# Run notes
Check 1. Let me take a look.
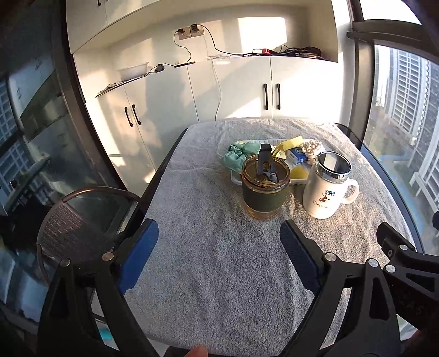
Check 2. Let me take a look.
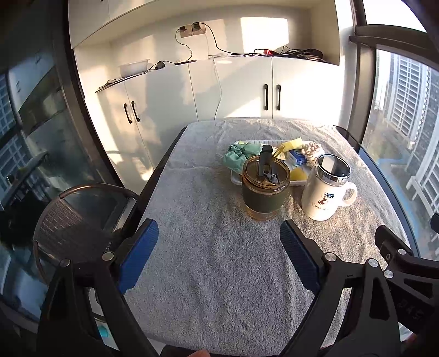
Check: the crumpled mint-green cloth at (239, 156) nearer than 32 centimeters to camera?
no

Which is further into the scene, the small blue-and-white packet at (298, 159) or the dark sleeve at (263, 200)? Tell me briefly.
The small blue-and-white packet is the more distant one.

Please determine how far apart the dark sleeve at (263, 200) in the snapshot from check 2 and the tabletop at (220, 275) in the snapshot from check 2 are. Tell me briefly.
roughly 15.3 centimeters

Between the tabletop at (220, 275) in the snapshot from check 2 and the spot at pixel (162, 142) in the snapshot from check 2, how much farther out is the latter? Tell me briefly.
70.9 centimeters.

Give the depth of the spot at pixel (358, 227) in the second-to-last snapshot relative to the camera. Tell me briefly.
I'd say 26.1 centimeters.

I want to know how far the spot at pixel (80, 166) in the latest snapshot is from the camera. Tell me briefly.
Maybe 93.4 centimeters.

